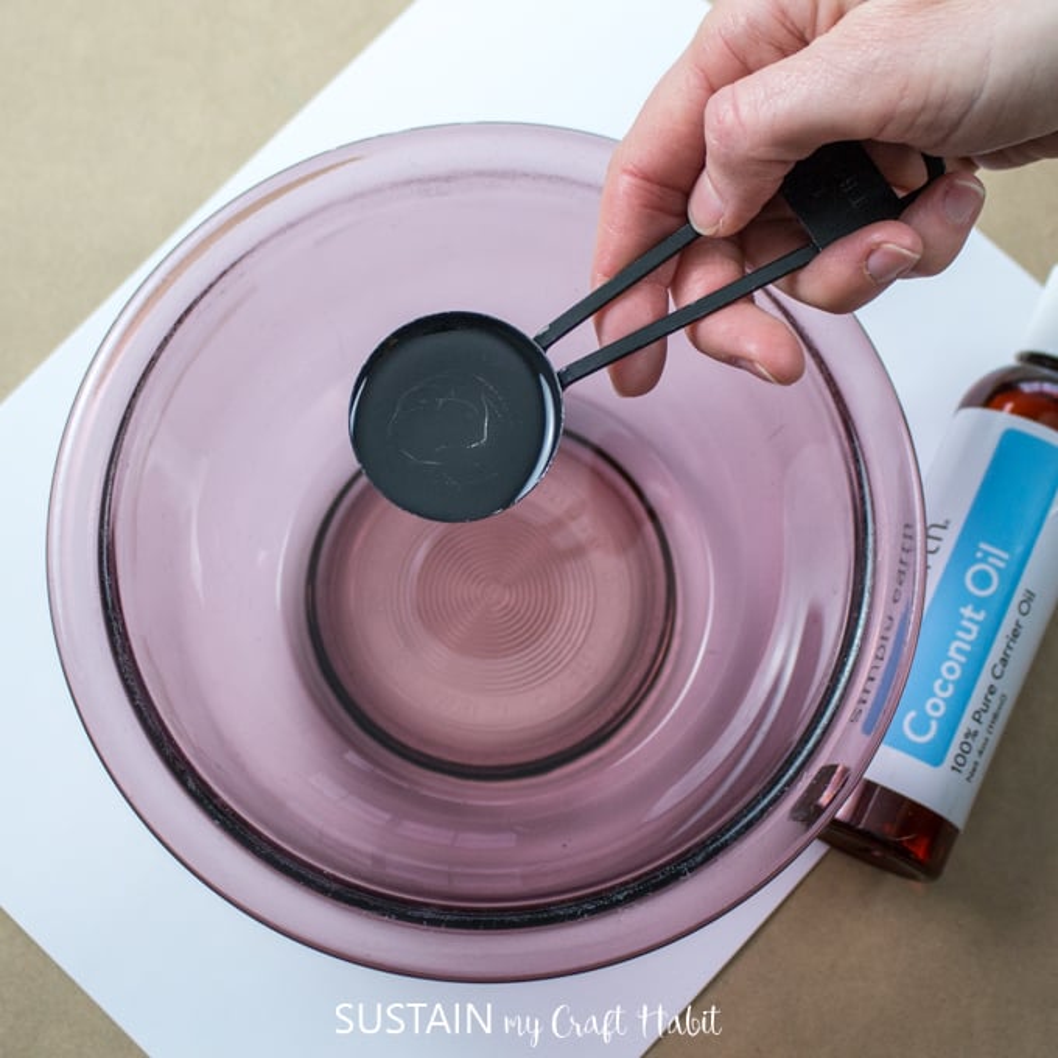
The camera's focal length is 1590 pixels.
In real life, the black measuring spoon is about 129 mm long.
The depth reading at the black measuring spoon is 315 mm.
